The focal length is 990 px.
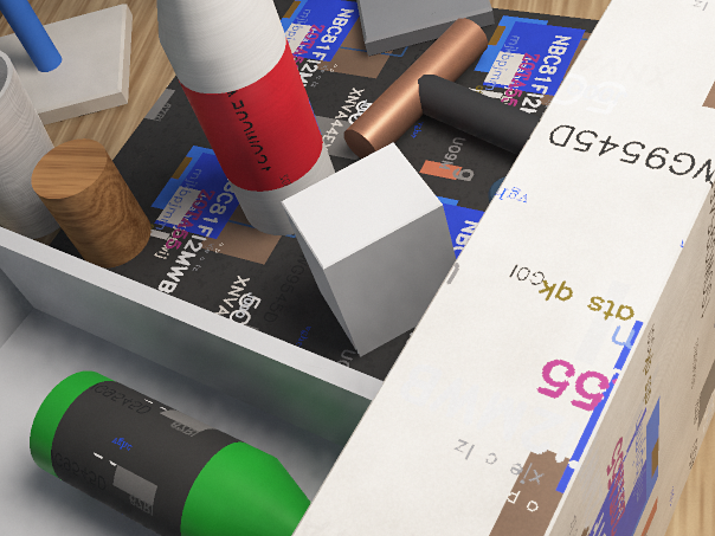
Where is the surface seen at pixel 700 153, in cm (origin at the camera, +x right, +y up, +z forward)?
(10.2, 3.4, 29.4)

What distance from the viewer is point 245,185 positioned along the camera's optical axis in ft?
1.798

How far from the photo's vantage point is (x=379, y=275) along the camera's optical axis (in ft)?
1.563

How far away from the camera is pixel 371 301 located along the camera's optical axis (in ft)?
1.599

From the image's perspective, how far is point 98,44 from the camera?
71.0 cm

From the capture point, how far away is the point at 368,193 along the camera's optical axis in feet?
1.562

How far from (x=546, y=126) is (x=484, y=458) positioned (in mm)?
116

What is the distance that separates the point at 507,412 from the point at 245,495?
19.6 centimetres

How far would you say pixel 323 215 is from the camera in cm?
47.4

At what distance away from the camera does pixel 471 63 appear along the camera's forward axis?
0.619 m

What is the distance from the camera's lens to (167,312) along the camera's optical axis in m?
0.465

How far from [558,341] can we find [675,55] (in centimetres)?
11.5

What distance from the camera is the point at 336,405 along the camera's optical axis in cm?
44.0

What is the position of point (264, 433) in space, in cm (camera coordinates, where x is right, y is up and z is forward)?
(-4.7, -8.4, 49.8)

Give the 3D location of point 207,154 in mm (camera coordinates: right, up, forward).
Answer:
(-97, 73, 636)
